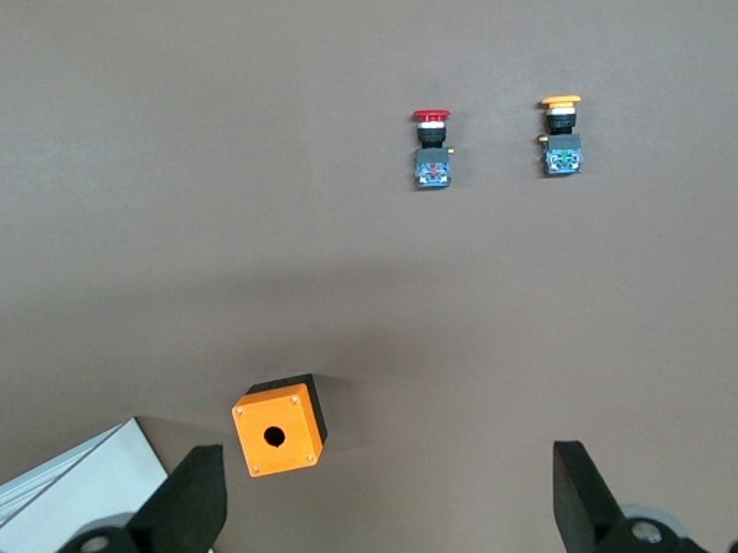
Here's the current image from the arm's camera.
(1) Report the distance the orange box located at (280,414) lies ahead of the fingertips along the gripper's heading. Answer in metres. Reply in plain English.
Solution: The axial distance from the jaws to the orange box located at (280,414) is 0.381 metres.
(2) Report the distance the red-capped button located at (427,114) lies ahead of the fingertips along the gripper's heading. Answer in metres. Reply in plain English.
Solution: The axial distance from the jaws to the red-capped button located at (427,114) is 0.410 metres.
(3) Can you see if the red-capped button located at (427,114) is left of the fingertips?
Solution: nope
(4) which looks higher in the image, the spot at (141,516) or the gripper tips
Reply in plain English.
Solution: In the image, the gripper tips appear higher than the spot at (141,516).
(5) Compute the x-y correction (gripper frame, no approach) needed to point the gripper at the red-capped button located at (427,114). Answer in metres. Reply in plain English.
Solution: To center the red-capped button located at (427,114) on the tool axis, the gripper moves 0.016 metres to the right and 0.148 metres up.
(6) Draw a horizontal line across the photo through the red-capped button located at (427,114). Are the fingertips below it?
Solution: Yep.
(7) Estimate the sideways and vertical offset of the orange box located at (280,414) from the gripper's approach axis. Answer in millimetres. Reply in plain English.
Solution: The in-plane displacement from the gripper axis to the orange box located at (280,414) amounts to 132 millimetres to the left and 150 millimetres down.
